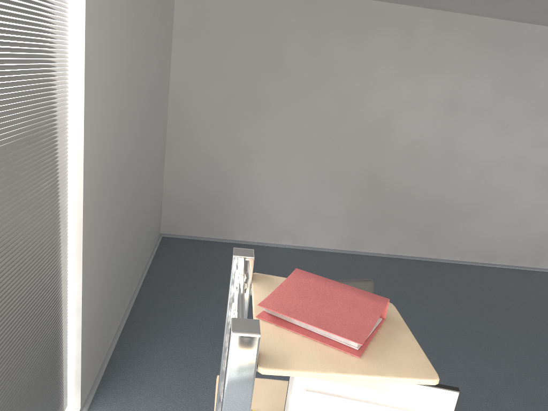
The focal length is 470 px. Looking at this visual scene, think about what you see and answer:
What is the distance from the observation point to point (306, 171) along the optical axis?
574 centimetres

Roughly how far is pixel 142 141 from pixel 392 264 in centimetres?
345

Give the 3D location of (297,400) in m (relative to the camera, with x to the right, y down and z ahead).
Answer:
(0.08, 0.61, 1.50)

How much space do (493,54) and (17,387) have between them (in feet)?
18.4

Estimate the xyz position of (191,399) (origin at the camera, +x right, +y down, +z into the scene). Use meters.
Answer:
(-0.55, 1.29, 3.15)

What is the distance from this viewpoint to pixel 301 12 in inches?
205

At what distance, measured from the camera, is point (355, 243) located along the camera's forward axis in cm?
607

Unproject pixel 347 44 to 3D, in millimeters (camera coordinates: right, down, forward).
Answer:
(828, -1816, 5342)

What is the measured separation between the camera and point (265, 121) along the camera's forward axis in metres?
5.53

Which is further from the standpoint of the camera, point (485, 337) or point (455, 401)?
point (485, 337)

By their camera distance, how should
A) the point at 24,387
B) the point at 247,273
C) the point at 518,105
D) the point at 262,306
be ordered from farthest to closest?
1. the point at 518,105
2. the point at 24,387
3. the point at 247,273
4. the point at 262,306

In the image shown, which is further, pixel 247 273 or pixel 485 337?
pixel 485 337

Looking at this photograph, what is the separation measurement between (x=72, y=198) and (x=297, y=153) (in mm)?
3492

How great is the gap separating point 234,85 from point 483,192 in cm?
337

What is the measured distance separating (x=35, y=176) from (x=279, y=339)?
4.45 ft

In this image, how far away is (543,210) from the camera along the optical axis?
612 centimetres

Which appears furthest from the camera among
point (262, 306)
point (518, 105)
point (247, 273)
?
point (518, 105)

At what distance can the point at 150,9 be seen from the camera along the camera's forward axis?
3.81m

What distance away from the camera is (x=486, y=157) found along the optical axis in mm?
5855

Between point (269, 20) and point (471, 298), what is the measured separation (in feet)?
12.4

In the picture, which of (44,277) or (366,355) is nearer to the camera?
(366,355)

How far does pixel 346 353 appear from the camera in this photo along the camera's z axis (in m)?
1.27

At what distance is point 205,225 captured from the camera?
5.85 metres
